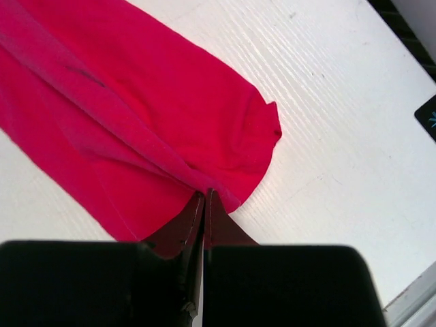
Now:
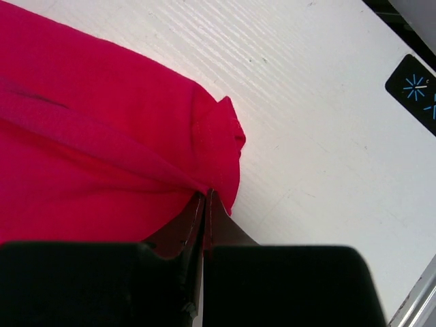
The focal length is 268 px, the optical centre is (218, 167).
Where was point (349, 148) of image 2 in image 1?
[376, 154]
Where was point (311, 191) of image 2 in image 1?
[340, 179]
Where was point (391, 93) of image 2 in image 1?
[419, 120]
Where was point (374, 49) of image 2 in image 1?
[409, 84]
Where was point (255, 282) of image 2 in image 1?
on the gripper
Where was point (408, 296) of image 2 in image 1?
[407, 288]
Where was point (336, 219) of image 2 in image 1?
[356, 206]
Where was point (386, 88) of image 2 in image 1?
[415, 116]
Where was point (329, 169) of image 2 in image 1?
[357, 166]
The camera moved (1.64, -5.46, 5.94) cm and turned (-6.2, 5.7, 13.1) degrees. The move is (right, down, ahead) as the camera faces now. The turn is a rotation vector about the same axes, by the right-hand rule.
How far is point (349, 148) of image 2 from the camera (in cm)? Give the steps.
Same point in image 1: (376, 154)
Lens distortion: small
With the camera's turn undone = (376, 154) rotated by (6.2, -5.7, -13.1) degrees = (335, 95)
Parallax in y = 95 - 148 = -53 px
Pixels from centre = 95 - 167 = -72 px
Depth = (focal length * move down - pixels from centre * move ahead) / parallax = (268 * (-5.46) - (-72) * 5.94) / (-53) = (-1463.28 - (-427.68)) / (-53) = -1035.6 / (-53) = 19.5 cm
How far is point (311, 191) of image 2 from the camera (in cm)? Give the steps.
Same point in image 1: (340, 179)
Lens distortion: small
With the camera's turn undone = (340, 179) rotated by (6.2, -5.7, -13.1) degrees = (306, 126)
Parallax in y = 126 - 191 = -65 px
Pixels from centre = 126 - 167 = -41 px
Depth = (focal length * move down - pixels from centre * move ahead) / parallax = (268 * (-5.46) - (-41) * 5.94) / (-65) = (-1463.28 - (-243.54)) / (-65) = -1219.74 / (-65) = 18.8 cm
